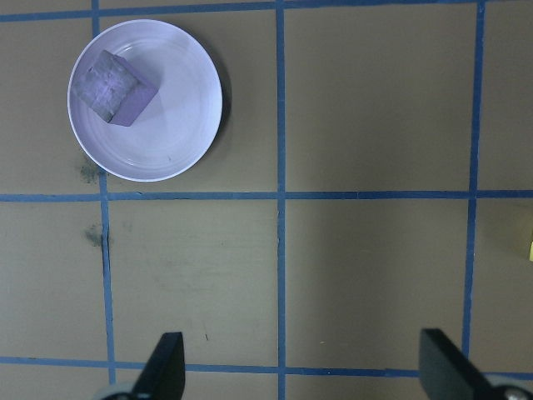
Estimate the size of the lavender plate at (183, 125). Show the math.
Physical span ≈ 19.9 cm
Edges: (145, 19), (145, 181)
Apparent span = 181 - 19 = 162 px
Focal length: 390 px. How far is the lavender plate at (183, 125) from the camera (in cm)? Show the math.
Distance from the camera = focal length × physical span / apparent span = 390 × 19.9 / 162 = 47.9 cm
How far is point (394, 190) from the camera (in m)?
0.49
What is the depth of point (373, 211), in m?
0.49
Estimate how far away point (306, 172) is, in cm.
49.8
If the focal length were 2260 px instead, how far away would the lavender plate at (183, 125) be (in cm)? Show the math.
Distance from the camera = focal length × physical span / apparent span = 2260 × 19.9 / 162 = 277.6 cm
